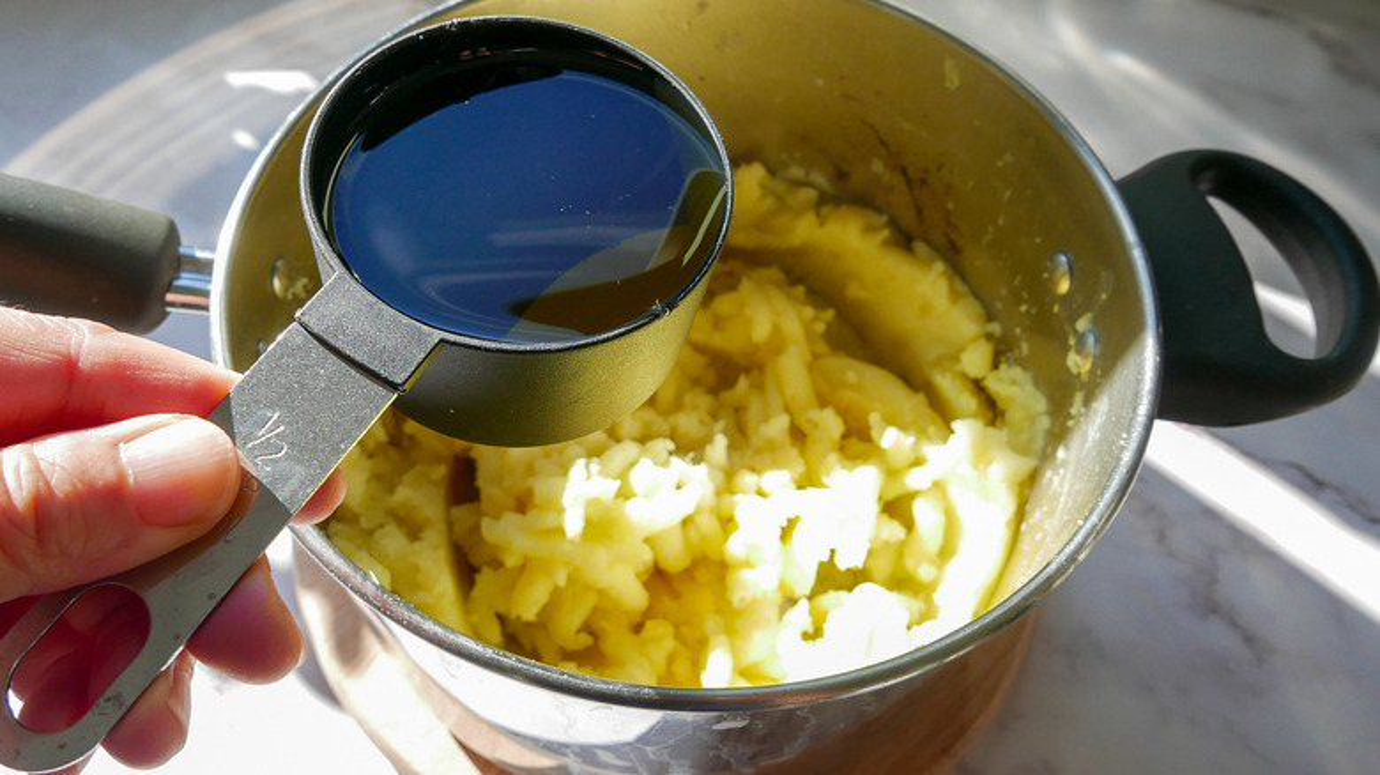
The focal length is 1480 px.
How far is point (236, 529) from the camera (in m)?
0.208
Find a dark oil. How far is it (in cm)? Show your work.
Location: (528, 202)
Edges: (329, 199), (722, 202)
Span in pixels = √((722 − 329)² + (202 − 199)²) = 393 px
Actual span ≈ 6.8 cm
Depth = focal length × actual span ÷ span in pixels = 1480 × 6.8 ÷ 393 = 25.6 cm
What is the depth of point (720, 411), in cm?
31.8
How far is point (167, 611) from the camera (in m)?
0.202
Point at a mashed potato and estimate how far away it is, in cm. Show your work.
Location: (736, 478)
Edges: (402, 595), (1028, 377)
Span in pixels = √((1028 − 402)² + (595 − 377)²) = 663 px
Actual span ≈ 13.2 cm
Depth = focal length × actual span ÷ span in pixels = 1480 × 13.2 ÷ 663 = 29.5 cm
